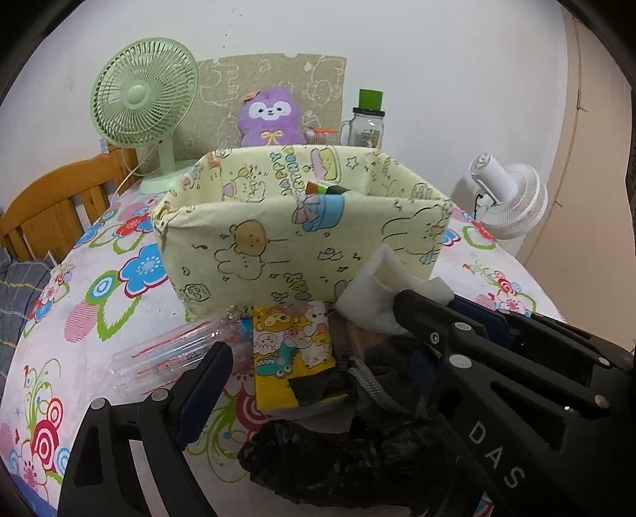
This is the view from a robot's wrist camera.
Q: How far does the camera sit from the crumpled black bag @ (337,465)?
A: About 8.5 cm.
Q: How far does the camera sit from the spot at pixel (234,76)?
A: About 40.7 cm.
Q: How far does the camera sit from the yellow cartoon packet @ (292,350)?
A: About 14.0 cm.
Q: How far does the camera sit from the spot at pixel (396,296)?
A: About 12.0 cm.
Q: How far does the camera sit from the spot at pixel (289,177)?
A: About 25.0 cm.
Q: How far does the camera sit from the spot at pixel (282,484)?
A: About 8.0 cm.
